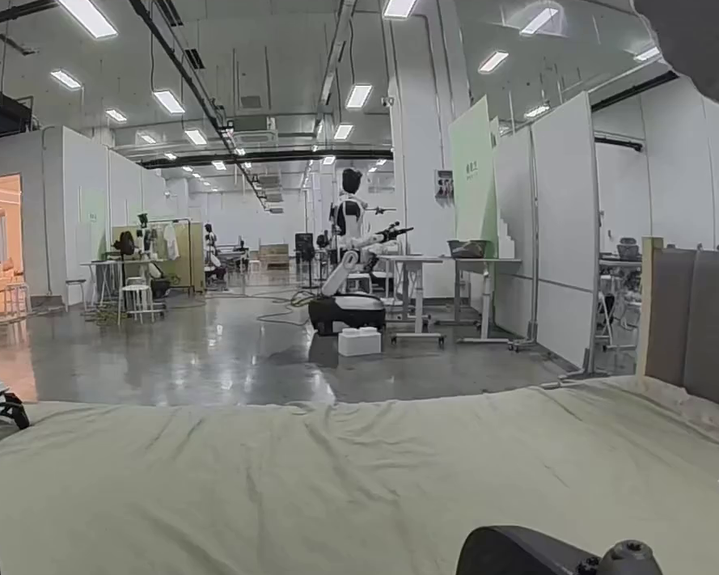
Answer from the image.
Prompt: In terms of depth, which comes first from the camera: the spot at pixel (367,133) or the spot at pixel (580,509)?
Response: spot at pixel (580,509)

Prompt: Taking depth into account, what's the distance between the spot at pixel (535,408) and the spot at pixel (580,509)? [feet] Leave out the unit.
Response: 1.4

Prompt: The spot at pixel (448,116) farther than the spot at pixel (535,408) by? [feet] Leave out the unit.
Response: 16.5

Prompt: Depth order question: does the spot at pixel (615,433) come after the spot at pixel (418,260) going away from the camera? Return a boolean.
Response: false

